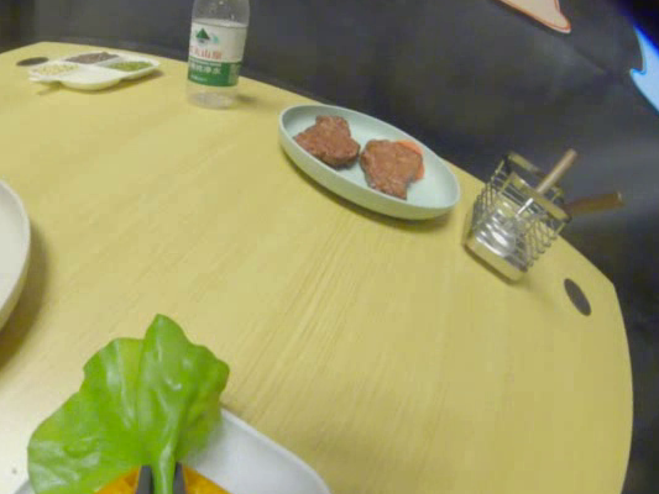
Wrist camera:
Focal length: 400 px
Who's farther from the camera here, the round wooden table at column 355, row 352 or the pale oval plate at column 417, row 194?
pale oval plate
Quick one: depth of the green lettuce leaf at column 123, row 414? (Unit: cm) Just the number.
12.2
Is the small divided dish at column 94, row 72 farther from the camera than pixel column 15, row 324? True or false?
true
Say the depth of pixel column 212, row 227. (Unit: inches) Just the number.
11.7
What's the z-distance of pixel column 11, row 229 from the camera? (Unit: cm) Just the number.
20.0
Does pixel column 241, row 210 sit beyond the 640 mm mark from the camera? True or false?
false
